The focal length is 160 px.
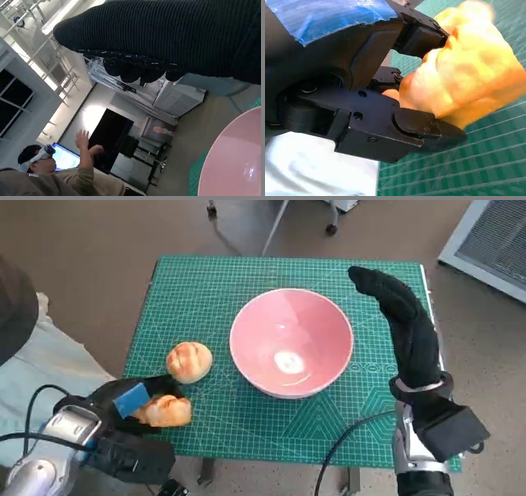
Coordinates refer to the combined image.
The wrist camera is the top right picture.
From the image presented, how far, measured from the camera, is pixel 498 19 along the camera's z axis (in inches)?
7.23

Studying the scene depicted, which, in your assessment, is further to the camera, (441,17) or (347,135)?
(441,17)

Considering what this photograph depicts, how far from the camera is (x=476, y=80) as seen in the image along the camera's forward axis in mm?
77

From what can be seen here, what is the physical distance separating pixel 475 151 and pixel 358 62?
0.350ft

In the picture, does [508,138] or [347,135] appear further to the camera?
[508,138]

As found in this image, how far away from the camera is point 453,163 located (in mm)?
125

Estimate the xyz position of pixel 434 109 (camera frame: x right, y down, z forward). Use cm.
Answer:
(2.1, 0.6, 8.6)

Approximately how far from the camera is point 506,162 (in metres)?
0.10

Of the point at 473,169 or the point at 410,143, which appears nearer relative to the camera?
the point at 410,143

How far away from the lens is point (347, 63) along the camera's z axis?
0.211 ft

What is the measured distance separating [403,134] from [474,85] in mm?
42

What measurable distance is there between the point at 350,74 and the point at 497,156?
0.360 feet

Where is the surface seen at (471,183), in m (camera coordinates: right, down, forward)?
(0.053, 0.059, 0.110)

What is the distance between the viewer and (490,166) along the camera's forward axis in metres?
0.11

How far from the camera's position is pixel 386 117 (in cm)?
7.1

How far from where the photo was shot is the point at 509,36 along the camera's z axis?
0.16m

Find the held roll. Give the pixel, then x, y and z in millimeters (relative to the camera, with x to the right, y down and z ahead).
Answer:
(465, 77), at (35, -11, 80)
